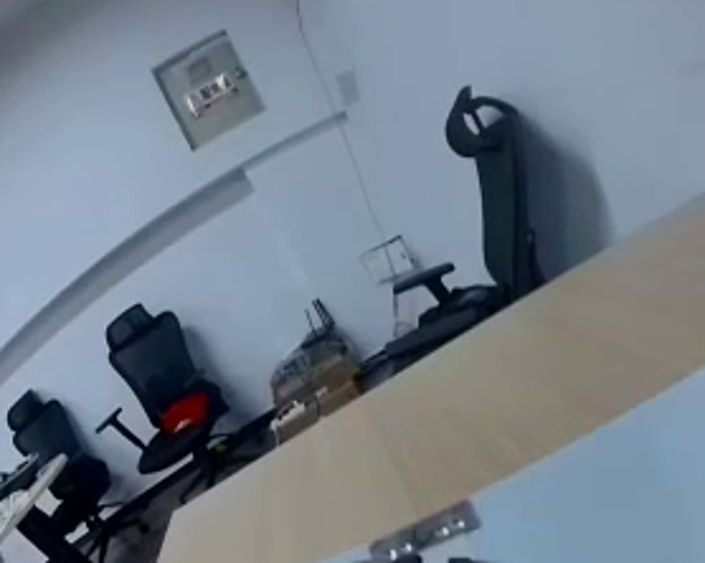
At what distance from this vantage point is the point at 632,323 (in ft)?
1.046

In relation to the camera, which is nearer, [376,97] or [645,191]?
[645,191]

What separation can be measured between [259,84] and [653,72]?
6.936 feet

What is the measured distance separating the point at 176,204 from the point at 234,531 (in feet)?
7.295

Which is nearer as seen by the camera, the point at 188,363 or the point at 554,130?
the point at 554,130

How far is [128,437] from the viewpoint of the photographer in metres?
2.177

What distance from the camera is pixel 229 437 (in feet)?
8.146

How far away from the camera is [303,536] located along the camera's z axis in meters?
0.298

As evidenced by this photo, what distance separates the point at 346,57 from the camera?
1935 millimetres

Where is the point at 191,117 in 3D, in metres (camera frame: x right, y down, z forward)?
(-0.930, -0.948, 2.211)

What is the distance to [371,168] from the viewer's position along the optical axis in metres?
2.337

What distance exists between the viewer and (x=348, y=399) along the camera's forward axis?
237.3 cm

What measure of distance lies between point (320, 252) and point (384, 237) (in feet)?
1.337

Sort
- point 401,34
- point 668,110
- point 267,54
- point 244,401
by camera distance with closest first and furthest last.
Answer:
point 668,110 → point 401,34 → point 267,54 → point 244,401

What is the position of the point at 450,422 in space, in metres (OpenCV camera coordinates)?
(0.091, 0.133, 0.339)

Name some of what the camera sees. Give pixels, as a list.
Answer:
- small metal clip [424,533]

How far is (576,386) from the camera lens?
0.284 metres

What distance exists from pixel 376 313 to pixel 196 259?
1181mm
